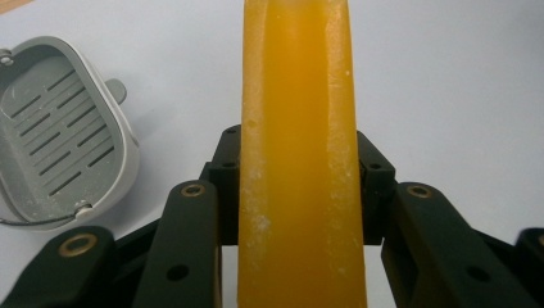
Give the depth of the grey slotted soap dish near (54,135) relative to the camera.
18.6 cm

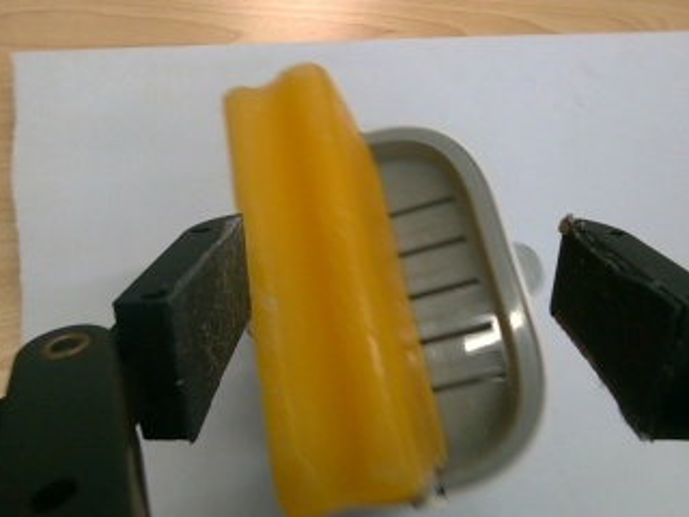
Give the depth of the grey ribbed soap dish near (476,324) relative to the camera.
16.6 cm

